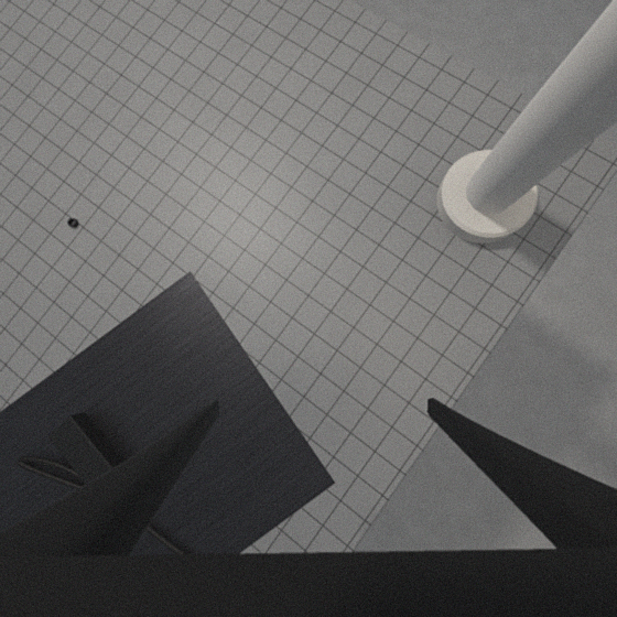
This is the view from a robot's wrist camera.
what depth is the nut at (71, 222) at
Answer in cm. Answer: 38.9cm.
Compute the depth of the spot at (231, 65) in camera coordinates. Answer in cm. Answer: 39.7cm.
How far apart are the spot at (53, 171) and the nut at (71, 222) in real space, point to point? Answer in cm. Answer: 7.1cm.
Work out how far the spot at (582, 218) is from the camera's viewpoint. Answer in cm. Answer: 33.8cm.
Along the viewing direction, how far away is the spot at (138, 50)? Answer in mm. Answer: 412mm.
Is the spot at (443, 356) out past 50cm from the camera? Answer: Nope.
